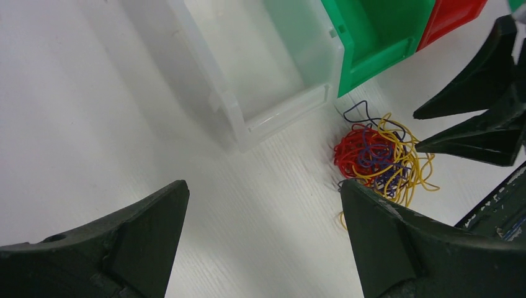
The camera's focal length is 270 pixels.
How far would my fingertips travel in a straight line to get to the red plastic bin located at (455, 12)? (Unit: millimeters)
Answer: 339 millimeters
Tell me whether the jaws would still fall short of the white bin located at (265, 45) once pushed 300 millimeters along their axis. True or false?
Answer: false
